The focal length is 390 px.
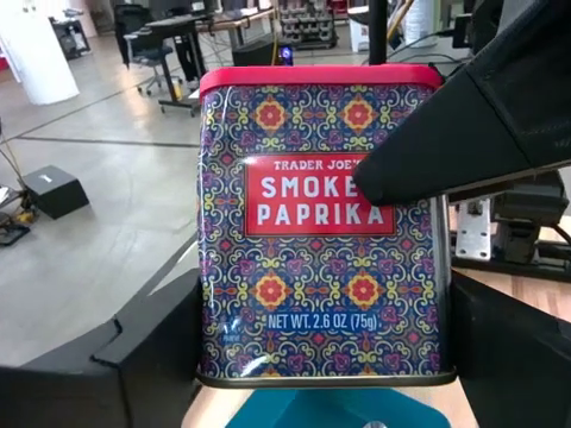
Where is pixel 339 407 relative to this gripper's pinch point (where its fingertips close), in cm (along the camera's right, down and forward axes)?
(5.1, 20.3, 33.1)

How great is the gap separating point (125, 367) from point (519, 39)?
0.106 metres

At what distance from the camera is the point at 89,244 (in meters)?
2.500

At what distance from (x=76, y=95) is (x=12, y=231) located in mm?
3527

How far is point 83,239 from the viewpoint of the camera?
8.413 feet

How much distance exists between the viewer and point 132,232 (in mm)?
2561

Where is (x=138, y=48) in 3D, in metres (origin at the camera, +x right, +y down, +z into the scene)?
(-1.706, -1.927, 4.479)

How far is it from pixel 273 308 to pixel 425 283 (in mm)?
36

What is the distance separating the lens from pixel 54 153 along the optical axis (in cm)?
398.3

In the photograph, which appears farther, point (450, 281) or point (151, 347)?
point (450, 281)

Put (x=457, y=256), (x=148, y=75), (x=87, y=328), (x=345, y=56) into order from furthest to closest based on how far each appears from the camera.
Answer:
(x=148, y=75)
(x=345, y=56)
(x=87, y=328)
(x=457, y=256)

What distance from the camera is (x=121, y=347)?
0.207ft

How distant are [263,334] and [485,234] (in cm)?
63.7

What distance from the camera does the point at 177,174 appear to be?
3226 mm

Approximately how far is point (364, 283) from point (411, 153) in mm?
32

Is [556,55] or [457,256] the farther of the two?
[457,256]

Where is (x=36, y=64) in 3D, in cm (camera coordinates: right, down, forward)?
(-313.7, -187.9, 484.3)

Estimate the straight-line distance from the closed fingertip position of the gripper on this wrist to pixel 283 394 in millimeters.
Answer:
383

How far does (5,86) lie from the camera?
5909 millimetres

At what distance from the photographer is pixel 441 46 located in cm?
124.0

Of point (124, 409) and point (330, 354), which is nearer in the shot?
point (124, 409)

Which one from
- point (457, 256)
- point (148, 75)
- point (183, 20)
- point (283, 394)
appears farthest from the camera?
point (148, 75)

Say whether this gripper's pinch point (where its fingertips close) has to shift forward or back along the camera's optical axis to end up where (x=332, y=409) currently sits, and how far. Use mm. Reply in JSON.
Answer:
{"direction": "forward", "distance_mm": 330}

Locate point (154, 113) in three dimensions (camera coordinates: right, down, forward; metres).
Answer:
(-1.619, -1.238, 4.758)

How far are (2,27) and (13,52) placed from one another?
279mm

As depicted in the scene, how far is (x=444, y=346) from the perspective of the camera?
8.7 cm

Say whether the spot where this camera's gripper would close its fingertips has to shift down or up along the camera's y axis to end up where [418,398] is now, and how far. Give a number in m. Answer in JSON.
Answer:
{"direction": "down", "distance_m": 0.193}
